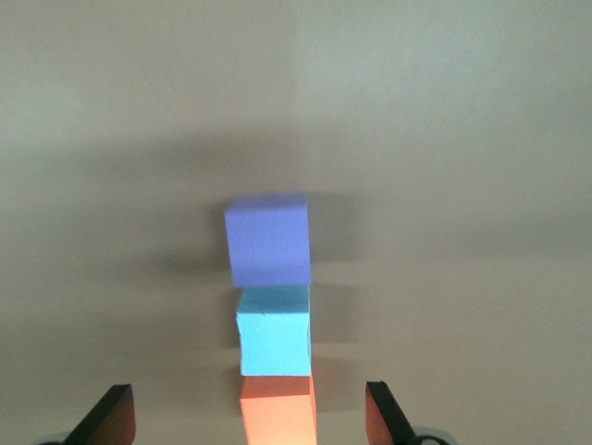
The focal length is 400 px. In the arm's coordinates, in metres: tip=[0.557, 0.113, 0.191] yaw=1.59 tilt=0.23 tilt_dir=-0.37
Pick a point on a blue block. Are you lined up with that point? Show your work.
Blue block: at (268, 231)
Going straight down, the gripper lands at: (275, 267)
Error right in the image ≈ -0.005 m
Error up in the image ≈ 0.028 m
Image right, in the arm's axes = (cos(yaw), sin(yaw)) = (cos(1.59), sin(1.59)) = (-0.019, 1.000)
Image up, in the arm's axes = (-sin(yaw), cos(yaw)) = (-1.000, -0.019)
Move = error right × image right + error up × image up = -0.005 × (-0.019, 1.000) + 0.028 × (-1.000, -0.019) = (-0.028, -0.006) m
New position = tip + move = (0.557, 0.113) + (-0.028, -0.006) = (0.529, 0.107) m
Length of the move = √((-0.028)² + (-0.006)²) = 0.029 m
Lined up (within 0.02 m)? 0.029 ≥ 0.02, so no
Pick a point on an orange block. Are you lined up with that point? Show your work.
Orange block: at (279, 404)
Going straight down, the gripper lands at: (275, 267)
Error right in the image ≈ 0.001 m
Error up in the image ≈ -0.130 m
Image right, in the arm's axes = (cos(yaw), sin(yaw)) = (cos(1.59), sin(1.59)) = (-0.019, 1.000)
Image up, in the arm's axes = (-sin(yaw), cos(yaw)) = (-1.000, -0.019)
Move = error right × image right + error up × image up = 0.001 × (-0.019, 1.000) + (-0.130) × (-1.000, -0.019) = (0.130, 0.003) m
New position = tip + move = (0.557, 0.113) + (0.130, 0.003) = (0.687, 0.116) m
Length of the move = √(0.130² + 0.003²) = 0.130 m
Lined up (within 0.02 m)? 0.130 ≥ 0.02, so no
